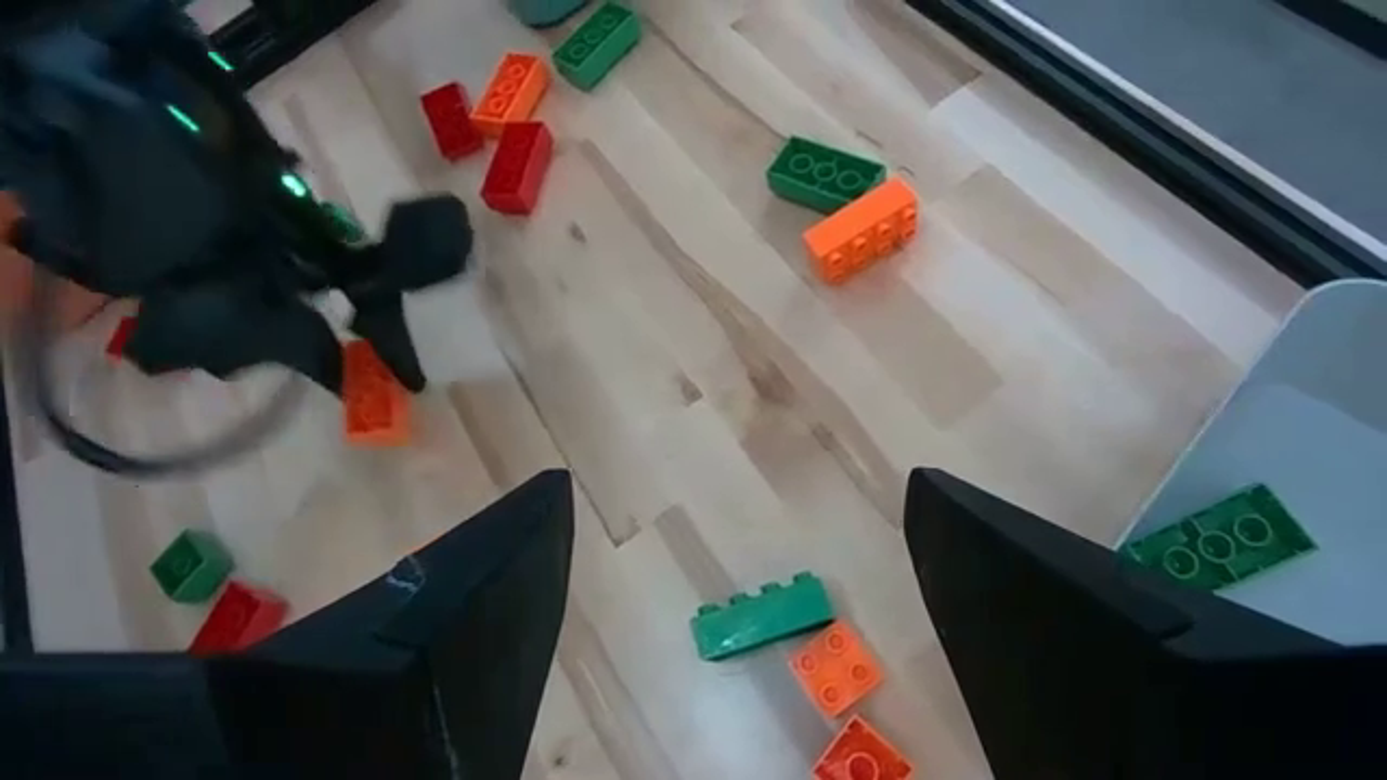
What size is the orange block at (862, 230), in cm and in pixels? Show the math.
Actual span ≈ 6.6 cm
Edge pixels: (813, 261), (915, 199)
Apparent span = √((915 − 813)² + (261 − 199)²) = 119 px
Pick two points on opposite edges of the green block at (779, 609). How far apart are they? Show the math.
Actual span ≈ 6.5 cm
Edge pixels: (694, 638), (827, 594)
Apparent span = √((827 − 694)² + (638 − 594)²) = 140 px
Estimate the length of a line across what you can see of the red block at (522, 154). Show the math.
Actual span ≈ 6.8 cm
Edge pixels: (503, 211), (534, 123)
Apparent span = √((534 − 503)² + (211 − 123)²) = 93 px
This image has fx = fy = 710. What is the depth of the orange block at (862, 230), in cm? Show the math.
Distance from the camera = focal length × actual span ÷ apparent span = 710 × 6.6 ÷ 119 = 39.4 cm
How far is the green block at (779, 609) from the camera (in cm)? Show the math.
Distance from the camera = focal length × actual span ÷ apparent span = 710 × 6.5 ÷ 140 = 33.0 cm
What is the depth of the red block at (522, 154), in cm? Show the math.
Distance from the camera = focal length × actual span ÷ apparent span = 710 × 6.8 ÷ 93 = 51.9 cm
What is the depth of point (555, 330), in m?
0.45
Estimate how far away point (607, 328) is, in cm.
44.1
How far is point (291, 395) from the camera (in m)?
0.48
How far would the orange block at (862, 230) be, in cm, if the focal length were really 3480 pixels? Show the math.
Distance from the camera = focal length × actual span ÷ apparent span = 3480 × 6.6 ÷ 119 = 193.0 cm
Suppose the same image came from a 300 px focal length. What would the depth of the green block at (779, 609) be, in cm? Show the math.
Distance from the camera = focal length × actual span ÷ apparent span = 300 × 6.5 ÷ 140 = 13.9 cm
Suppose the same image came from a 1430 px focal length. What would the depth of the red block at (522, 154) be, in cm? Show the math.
Distance from the camera = focal length × actual span ÷ apparent span = 1430 × 6.8 ÷ 93 = 104.6 cm
